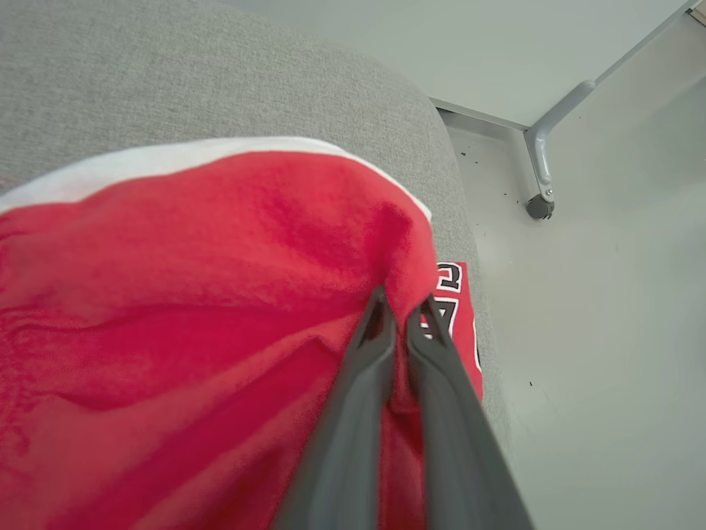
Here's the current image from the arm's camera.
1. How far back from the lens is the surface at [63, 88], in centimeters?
18.3 centimeters
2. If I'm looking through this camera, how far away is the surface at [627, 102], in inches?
53.3 inches
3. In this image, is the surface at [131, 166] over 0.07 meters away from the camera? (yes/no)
Yes
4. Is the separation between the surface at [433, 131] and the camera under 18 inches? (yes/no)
Yes
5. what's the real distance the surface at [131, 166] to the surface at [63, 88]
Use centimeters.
5.8 centimeters
